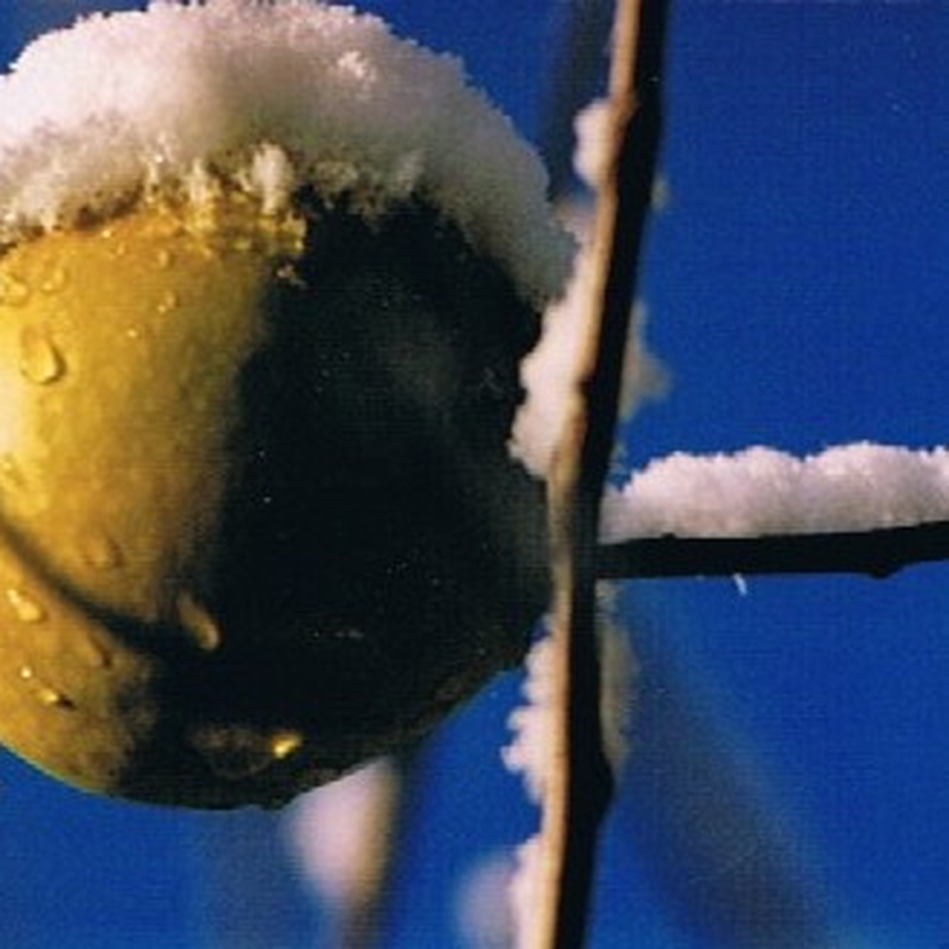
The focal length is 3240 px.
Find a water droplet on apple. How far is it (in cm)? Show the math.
Location: (244, 747)
Endpoints: (195, 747), (302, 745)
Apparent span = sqrt((302 - 195)^2 + (747 - 745)^2) = 107 px
Actual span ≈ 1.2 cm
Depth = focal length * actual span / apparent span = 3240 * 1.2 / 107 = 36.3 cm
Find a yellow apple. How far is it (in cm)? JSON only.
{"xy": [221, 490], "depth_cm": 33.6}
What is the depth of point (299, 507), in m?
0.336
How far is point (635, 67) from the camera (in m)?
0.251
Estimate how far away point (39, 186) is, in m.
0.354
